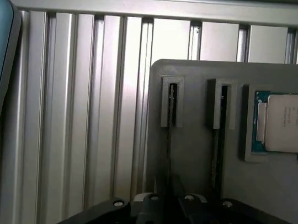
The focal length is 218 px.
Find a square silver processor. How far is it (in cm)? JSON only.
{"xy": [289, 124], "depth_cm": 15.9}
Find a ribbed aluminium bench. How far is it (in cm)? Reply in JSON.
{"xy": [83, 118], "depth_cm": 18.1}
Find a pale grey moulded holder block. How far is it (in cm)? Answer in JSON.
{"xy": [194, 152], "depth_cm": 17.4}
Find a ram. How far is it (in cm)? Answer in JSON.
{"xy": [169, 154], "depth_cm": 17.2}
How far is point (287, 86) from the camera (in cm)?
17.0
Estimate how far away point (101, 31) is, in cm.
18.1
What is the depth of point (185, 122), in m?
0.174
